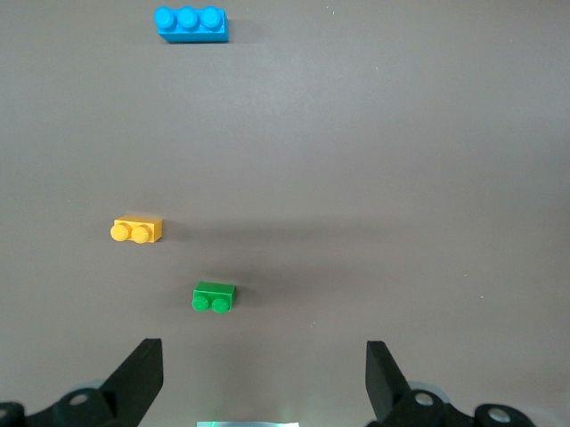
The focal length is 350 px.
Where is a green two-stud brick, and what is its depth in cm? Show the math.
Pixel: (214, 297)
Opposite edges: (193, 295), (234, 299)
Apparent span = sqrt((234 - 193)**2 + (299 - 295)**2) = 41 px
Actual span ~ 6.6 cm
Depth = focal length * actual span / apparent span = 350 * 6.6 / 41 = 56.3 cm
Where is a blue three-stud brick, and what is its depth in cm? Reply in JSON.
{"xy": [191, 23], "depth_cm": 46.3}
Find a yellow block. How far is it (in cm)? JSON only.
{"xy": [138, 229], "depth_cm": 52.7}
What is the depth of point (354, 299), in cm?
60.5
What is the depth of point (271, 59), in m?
0.522
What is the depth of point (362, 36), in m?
0.515
